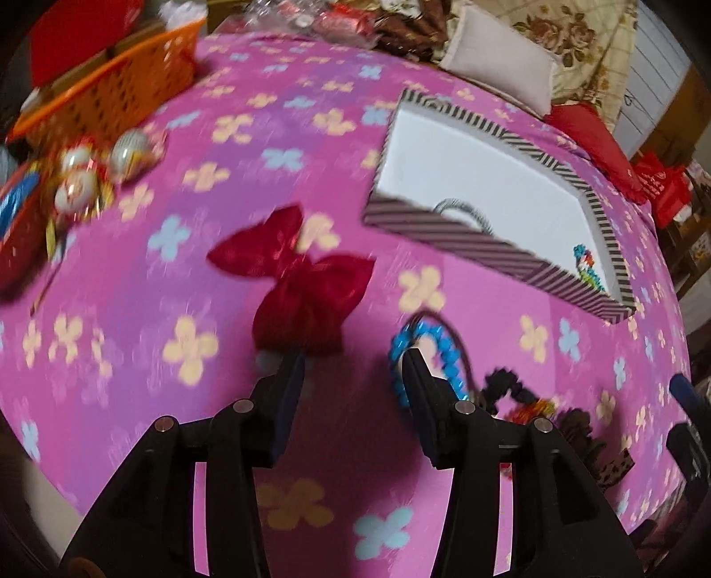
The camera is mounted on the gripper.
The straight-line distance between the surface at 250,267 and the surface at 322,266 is 46 mm.
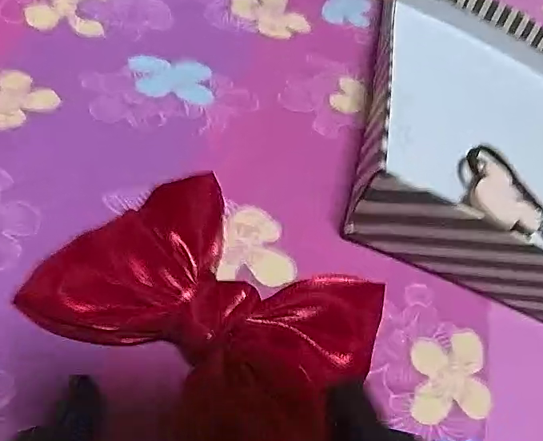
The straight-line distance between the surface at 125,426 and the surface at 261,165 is 112 mm.
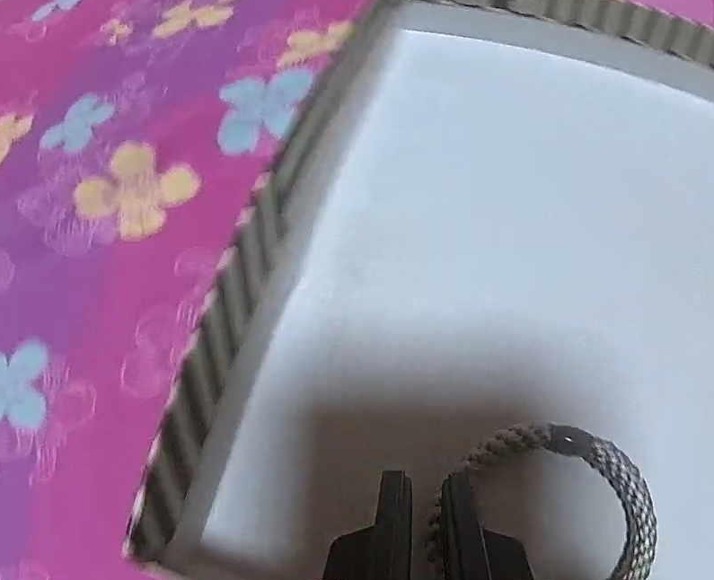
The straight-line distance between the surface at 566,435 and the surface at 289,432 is 74 mm.
